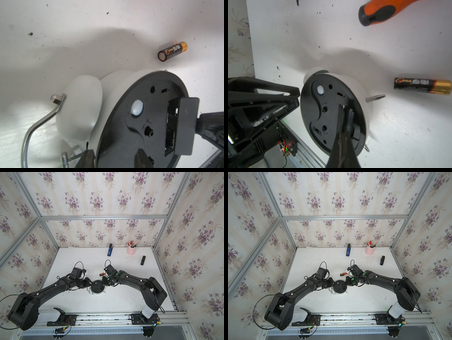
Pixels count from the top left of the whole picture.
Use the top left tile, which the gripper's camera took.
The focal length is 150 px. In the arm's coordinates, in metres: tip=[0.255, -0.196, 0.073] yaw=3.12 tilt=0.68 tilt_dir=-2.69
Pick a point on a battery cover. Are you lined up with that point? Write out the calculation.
Battery cover: at (185, 125)
Spot straight below the gripper: (106, 147)
Offset right in the image ≈ 0.078 m
Offset up in the image ≈ -0.005 m (as if seen from straight overhead; perspective puts the point's pixel above the landing spot)
Image right, in the arm's axes = (cos(yaw), sin(yaw)) = (cos(3.12), sin(3.12)) = (-1.000, 0.022)
Image up, in the arm's axes = (-sin(yaw), cos(yaw)) = (-0.022, -1.000)
Move = offset right * image right + offset up * image up = 0.078 * (-1.000, 0.022) + (-0.005) * (-0.022, -1.000) = (-0.078, 0.007) m
New position = tip + move = (0.255, -0.196) + (-0.078, 0.007) = (0.177, -0.189) m
Length of the move = sqrt((-0.078)^2 + 0.007^2) = 0.078 m
Lined up (within 0.02 m)? 0.078 >= 0.02, so no
